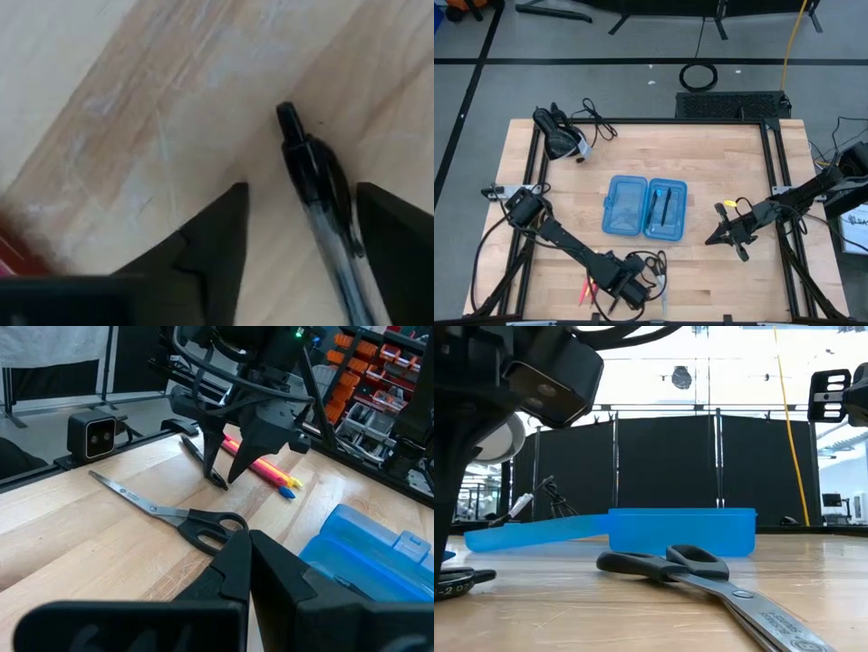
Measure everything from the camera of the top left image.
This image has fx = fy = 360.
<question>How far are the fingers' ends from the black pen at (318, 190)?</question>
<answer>0.017m</answer>
